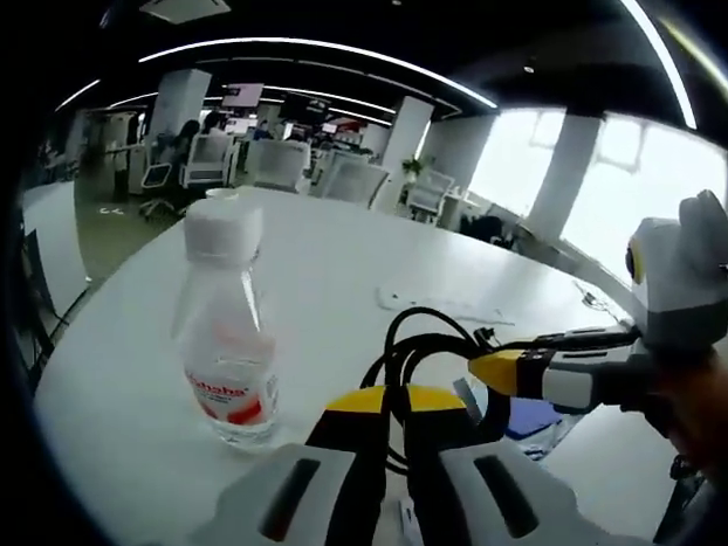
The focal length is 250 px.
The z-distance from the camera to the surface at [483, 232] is 240 cm.
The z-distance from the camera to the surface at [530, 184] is 265 cm.
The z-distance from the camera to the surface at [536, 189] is 255 cm.
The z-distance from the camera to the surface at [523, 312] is 49 cm.
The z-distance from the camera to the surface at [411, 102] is 456 cm.
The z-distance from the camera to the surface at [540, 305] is 56 cm.
